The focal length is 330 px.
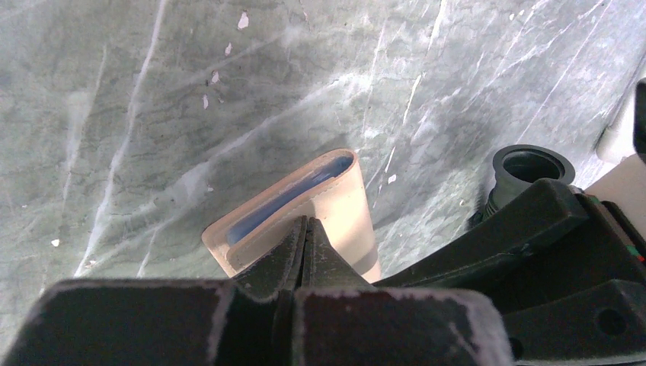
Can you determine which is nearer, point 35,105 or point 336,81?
point 35,105

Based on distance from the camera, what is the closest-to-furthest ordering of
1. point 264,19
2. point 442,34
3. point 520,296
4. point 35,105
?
1. point 35,105
2. point 264,19
3. point 520,296
4. point 442,34

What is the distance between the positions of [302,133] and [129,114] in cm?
6.7

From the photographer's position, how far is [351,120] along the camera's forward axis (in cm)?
16.0

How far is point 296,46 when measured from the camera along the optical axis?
0.125m

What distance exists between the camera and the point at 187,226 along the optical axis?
0.440 feet

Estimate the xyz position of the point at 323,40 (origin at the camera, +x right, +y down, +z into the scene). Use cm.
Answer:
(0.1, -5.7, 13.1)

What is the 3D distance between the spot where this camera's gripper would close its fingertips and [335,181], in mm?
22

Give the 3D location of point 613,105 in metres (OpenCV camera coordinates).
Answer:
(0.382, -0.104, 0.426)

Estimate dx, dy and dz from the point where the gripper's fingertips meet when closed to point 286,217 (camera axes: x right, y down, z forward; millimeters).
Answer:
(-9, -3, -7)

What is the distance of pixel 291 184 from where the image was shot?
150 millimetres

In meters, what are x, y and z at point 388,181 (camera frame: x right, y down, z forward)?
(0.041, -0.002, 0.203)

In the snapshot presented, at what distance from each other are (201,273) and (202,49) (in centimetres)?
9.6

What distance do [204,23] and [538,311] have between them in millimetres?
151

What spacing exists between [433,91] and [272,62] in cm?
10.5

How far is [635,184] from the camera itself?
0.402 feet

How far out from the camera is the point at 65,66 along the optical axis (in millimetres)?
88

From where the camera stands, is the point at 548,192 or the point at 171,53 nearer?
the point at 171,53

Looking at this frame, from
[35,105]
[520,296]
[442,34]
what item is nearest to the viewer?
[35,105]

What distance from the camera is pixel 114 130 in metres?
0.102

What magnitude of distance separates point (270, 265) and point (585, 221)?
0.391ft

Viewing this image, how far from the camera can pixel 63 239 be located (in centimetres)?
10.8

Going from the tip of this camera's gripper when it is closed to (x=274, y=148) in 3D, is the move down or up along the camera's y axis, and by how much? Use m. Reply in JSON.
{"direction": "up", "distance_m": 0.033}

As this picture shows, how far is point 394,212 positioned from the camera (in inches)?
8.86

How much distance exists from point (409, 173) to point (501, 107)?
99mm

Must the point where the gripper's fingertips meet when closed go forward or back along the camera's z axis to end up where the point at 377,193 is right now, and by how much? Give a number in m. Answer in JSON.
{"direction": "forward", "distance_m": 0.054}

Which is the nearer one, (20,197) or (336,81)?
(20,197)
